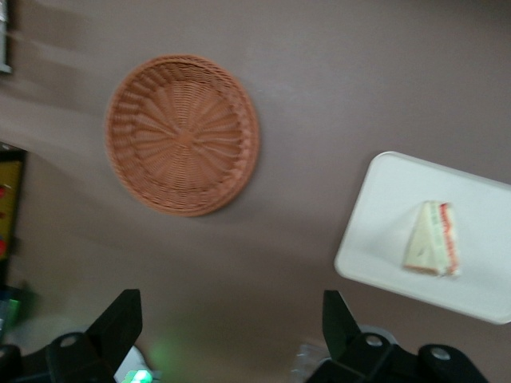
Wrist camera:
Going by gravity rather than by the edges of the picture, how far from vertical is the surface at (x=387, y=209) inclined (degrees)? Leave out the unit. 89
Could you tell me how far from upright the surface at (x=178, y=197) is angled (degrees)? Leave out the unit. 48
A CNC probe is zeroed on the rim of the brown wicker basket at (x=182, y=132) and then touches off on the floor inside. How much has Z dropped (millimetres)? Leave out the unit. 42
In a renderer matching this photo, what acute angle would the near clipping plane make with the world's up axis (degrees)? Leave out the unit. 79
